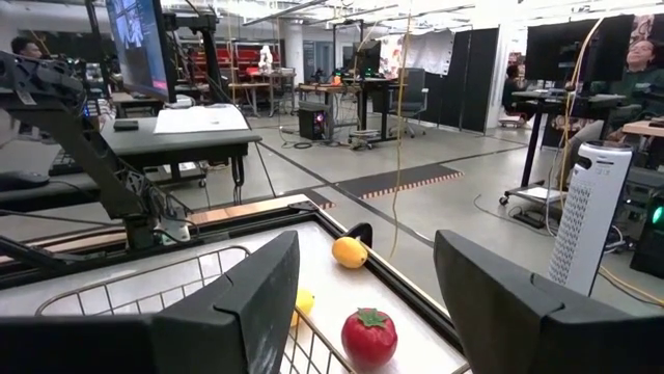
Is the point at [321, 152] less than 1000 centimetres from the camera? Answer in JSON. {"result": true}
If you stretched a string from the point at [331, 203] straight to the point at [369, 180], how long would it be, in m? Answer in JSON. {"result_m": 0.754}
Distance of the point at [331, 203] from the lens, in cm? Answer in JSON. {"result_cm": 309.2}
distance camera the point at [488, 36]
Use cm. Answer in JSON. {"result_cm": 502.2}
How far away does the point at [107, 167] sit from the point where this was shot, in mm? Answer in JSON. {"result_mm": 517}
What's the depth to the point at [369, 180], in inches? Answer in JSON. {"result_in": 145.1}
